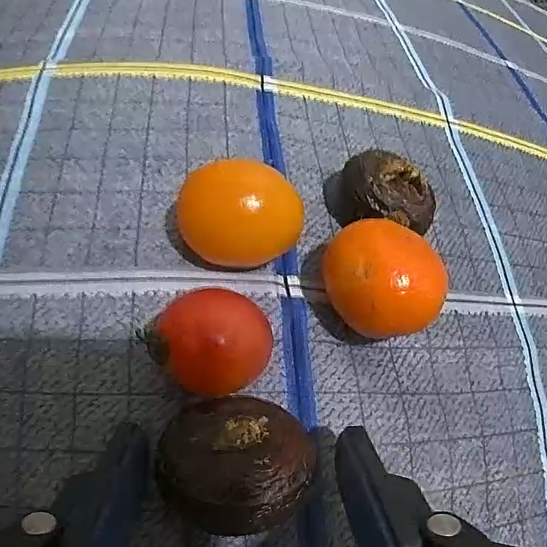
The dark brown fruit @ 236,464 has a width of 3.8 centimeters.
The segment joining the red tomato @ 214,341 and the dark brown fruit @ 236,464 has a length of 3.1 centimeters.
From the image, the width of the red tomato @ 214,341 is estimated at 3.0 centimeters.
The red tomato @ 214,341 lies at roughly 11.4 centimeters from the camera.
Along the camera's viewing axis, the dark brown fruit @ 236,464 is 10.1 centimeters out.
